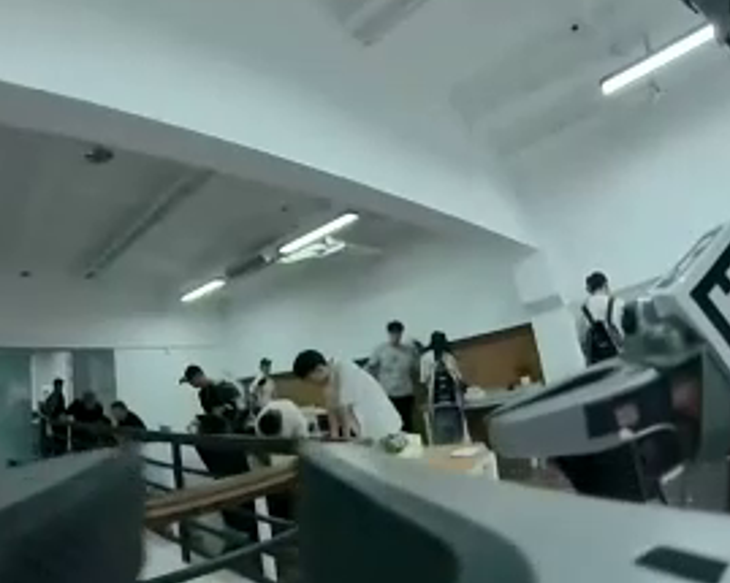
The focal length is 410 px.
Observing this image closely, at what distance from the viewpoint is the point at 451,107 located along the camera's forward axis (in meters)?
3.88

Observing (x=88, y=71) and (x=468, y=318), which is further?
(x=468, y=318)

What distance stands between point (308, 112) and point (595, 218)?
3.69m

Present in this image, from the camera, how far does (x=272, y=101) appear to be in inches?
67.08

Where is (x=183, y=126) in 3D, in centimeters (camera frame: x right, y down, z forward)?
(-60.2, -57.8, 124.0)

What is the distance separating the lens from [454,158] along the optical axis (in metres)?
3.35

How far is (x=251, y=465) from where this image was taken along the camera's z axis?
2.50 meters

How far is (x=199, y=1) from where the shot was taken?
1519 mm

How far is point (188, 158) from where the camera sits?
1.41 m

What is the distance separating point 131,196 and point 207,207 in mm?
931

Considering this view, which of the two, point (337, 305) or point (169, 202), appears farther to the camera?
point (337, 305)

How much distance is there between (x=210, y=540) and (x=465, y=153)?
3.67 m

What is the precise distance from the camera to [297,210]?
16.926ft

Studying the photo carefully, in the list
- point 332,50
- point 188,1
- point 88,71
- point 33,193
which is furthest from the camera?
point 33,193

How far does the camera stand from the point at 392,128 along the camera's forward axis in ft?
8.54

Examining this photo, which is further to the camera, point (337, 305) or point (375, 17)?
point (337, 305)

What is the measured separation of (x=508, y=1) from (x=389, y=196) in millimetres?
1985

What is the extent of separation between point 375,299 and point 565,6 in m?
4.21

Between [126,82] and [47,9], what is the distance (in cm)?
40.1

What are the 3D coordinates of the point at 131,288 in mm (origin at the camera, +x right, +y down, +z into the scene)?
(-3722, 22, 5894)

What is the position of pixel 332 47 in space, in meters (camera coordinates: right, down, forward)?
(-0.125, -1.527, 2.349)

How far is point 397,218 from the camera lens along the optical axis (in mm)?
2649

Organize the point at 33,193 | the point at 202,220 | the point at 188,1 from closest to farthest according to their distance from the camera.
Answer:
the point at 188,1
the point at 33,193
the point at 202,220
